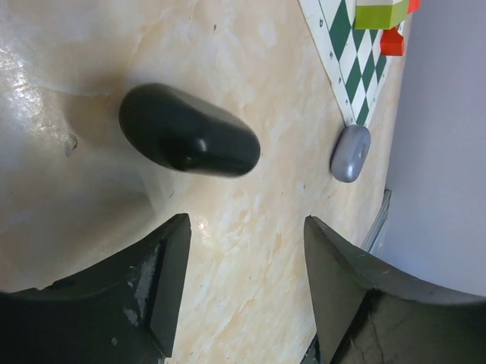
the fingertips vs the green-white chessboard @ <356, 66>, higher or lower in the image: Lower.
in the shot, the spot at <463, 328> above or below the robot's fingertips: Below.
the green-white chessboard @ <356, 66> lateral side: Right.
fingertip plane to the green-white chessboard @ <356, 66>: 23 centimetres.
